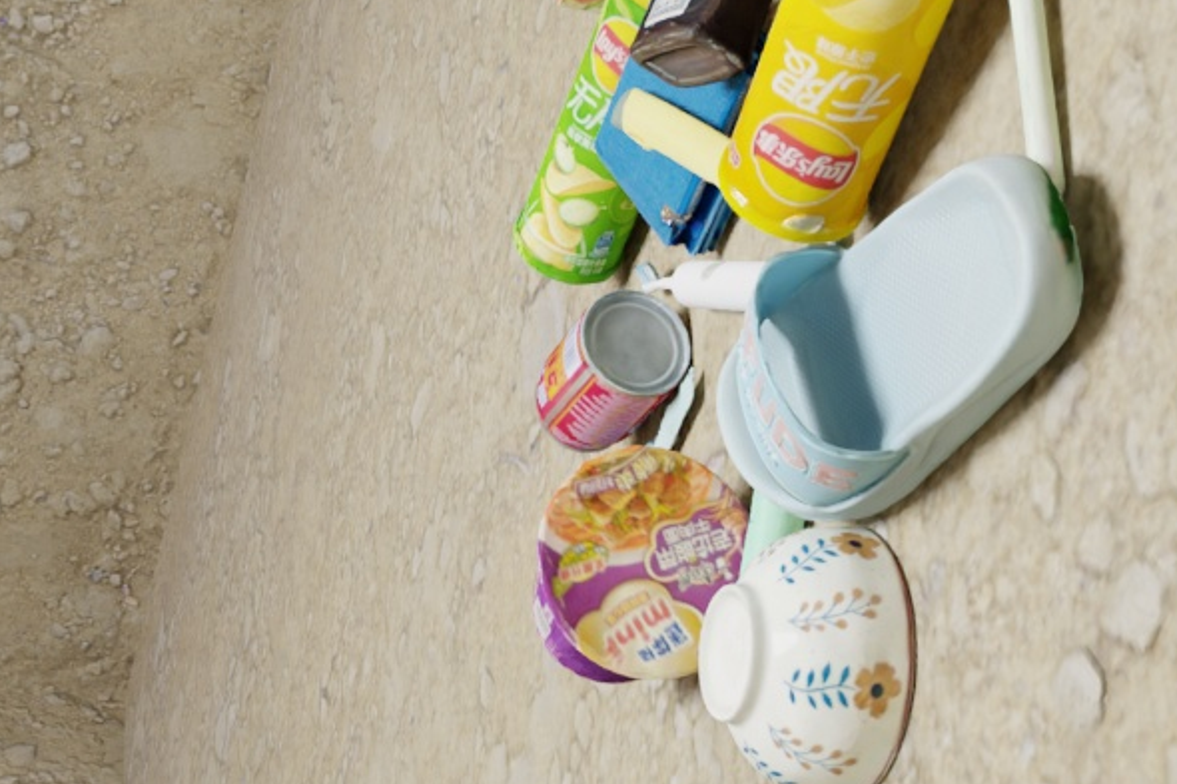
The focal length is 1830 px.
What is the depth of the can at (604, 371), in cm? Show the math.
Edge pixels: (672, 307), (549, 436)
Real span across the view ≈ 10.1 cm
Span in pixels = √((672 - 549)² + (436 - 307)²) = 178 px
Distance from the camera = focal length × real span / span in pixels = 1830 × 10.1 / 178 = 103.8 cm
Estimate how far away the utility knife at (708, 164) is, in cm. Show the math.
Edge pixels: (620, 99), (838, 240)
Real span across the view ≈ 13.2 cm
Span in pixels = √((838 - 620)² + (240 - 99)²) = 260 px
Distance from the camera = focal length × real span / span in pixels = 1830 × 13.2 / 260 = 92.9 cm
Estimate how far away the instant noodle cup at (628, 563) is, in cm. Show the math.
Edge pixels: (642, 444), (642, 680)
Real span across the view ≈ 11.8 cm
Span in pixels = 680 - 444 = 236 px
Distance from the camera = focal length × real span / span in pixels = 1830 × 11.8 / 236 = 91.5 cm
